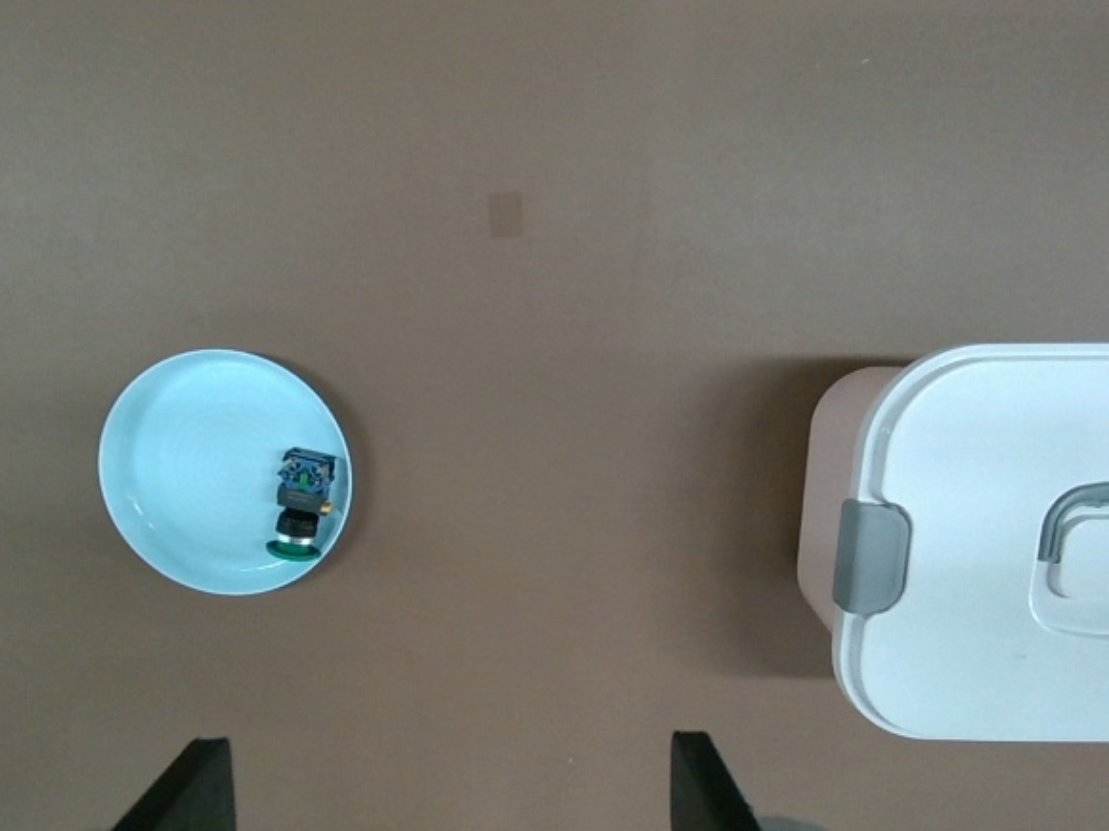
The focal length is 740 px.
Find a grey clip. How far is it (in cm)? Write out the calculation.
Pixel: (870, 554)
Opposite edges: (864, 618), (878, 502)
Apparent size = √((878 - 864)² + (618 - 502)²) = 117 px
Physical size ≈ 6.7 cm
Distance from the camera = focal length · physical size / apparent size = 740 · 6.7 / 117 = 42.4 cm
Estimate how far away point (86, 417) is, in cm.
55.0
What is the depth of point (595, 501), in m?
0.564
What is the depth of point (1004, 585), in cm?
41.9
